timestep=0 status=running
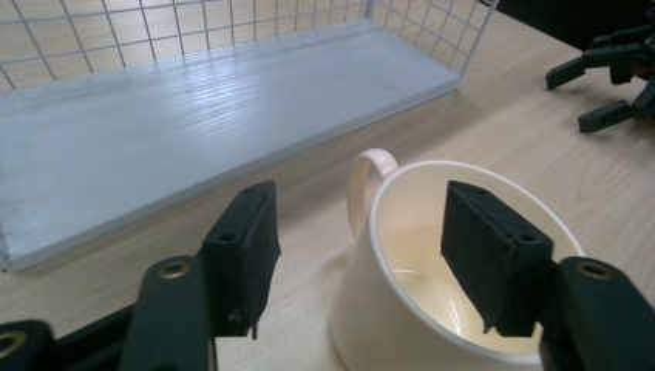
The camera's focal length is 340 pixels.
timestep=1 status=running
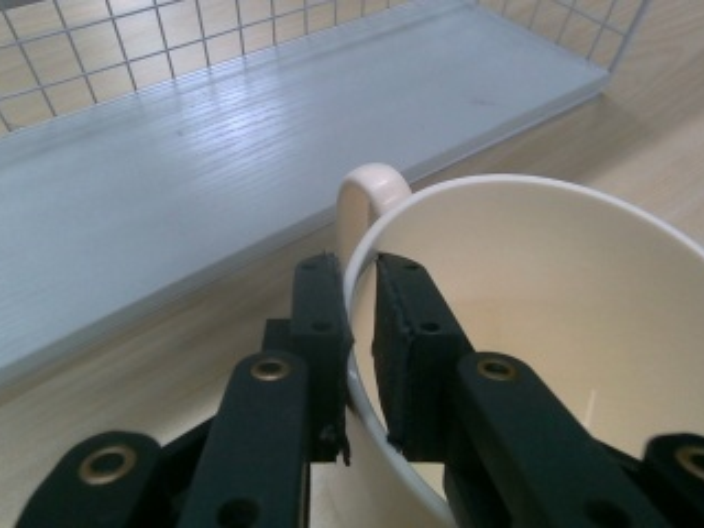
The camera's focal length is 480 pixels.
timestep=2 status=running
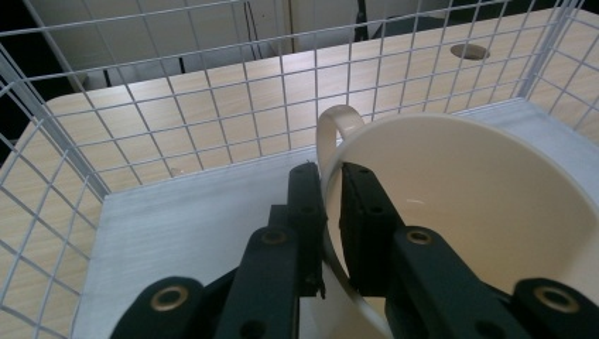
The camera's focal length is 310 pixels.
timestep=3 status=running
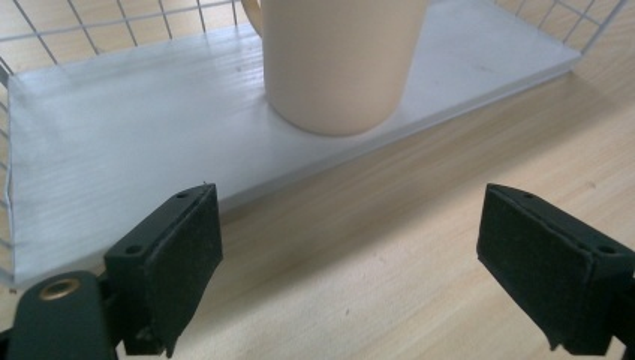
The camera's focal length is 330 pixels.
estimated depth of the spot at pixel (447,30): 10.8 inches
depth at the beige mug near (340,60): 5.9 inches
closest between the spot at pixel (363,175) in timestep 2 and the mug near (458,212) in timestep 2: the spot at pixel (363,175) in timestep 2
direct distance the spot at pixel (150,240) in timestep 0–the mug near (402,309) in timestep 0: 6.3 inches
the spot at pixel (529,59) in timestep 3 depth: 10.1 inches
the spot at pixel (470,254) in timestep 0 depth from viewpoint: 3.4 inches
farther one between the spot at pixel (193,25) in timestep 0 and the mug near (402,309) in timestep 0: the spot at pixel (193,25) in timestep 0
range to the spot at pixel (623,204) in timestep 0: 11.2 inches
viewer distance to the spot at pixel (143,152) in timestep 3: 6.9 inches
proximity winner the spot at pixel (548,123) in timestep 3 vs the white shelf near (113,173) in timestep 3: the white shelf near (113,173) in timestep 3
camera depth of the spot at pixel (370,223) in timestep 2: 3.0 inches
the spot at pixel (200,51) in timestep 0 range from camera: 12.5 inches
